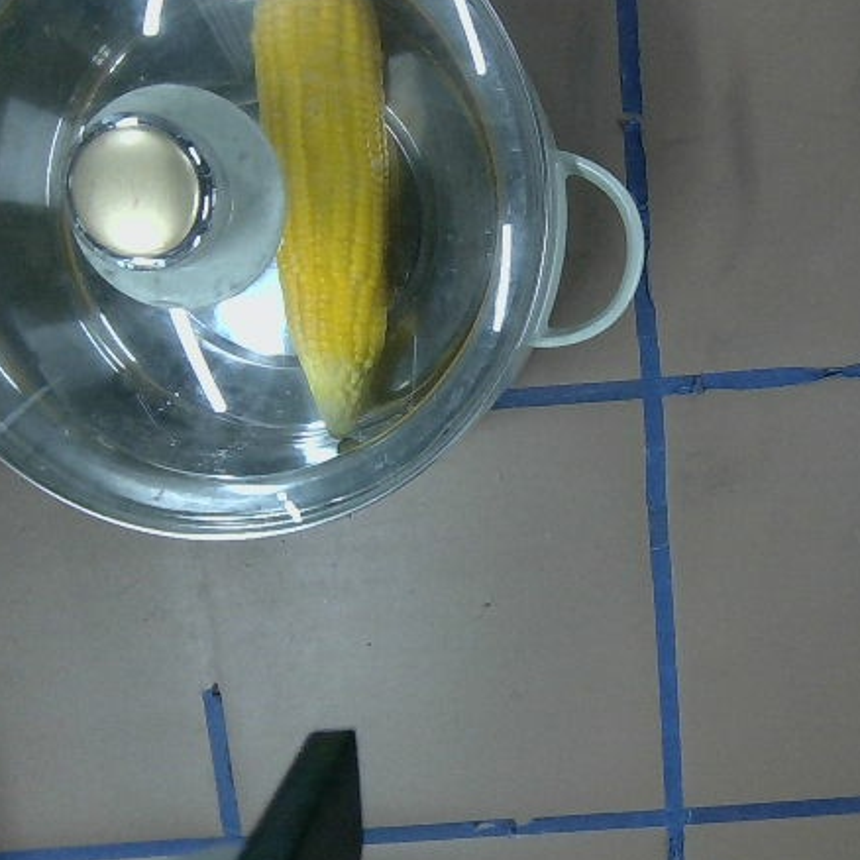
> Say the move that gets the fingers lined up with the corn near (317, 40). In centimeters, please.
left by 10.6 cm and up by 17.9 cm
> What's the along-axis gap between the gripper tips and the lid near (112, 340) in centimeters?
22.8 cm
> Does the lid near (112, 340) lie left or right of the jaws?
left
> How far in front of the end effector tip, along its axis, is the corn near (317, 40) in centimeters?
19.8 cm
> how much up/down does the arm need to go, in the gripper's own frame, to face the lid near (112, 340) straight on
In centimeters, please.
up by 6.7 cm
